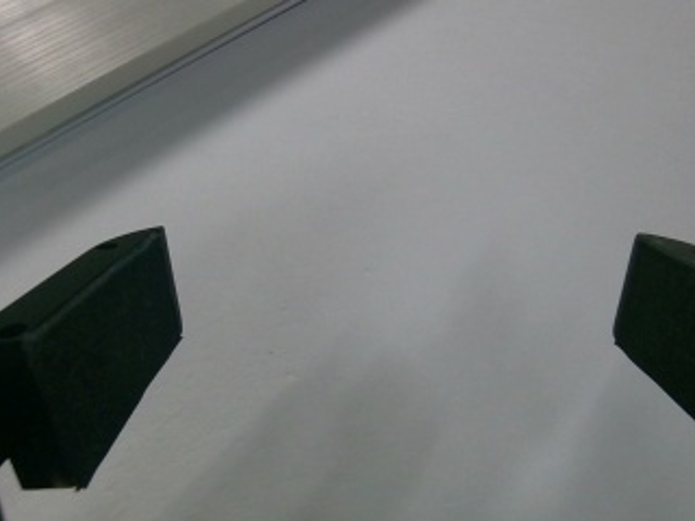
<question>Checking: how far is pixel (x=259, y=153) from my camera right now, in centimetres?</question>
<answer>19.0 centimetres</answer>
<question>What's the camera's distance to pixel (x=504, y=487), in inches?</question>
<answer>4.9 inches</answer>
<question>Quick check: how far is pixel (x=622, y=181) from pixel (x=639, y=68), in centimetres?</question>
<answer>7.2 centimetres</answer>
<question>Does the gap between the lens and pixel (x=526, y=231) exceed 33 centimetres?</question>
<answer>no</answer>
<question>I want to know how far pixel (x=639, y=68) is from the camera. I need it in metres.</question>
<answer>0.209 metres</answer>
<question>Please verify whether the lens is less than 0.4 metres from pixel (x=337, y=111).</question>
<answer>yes</answer>
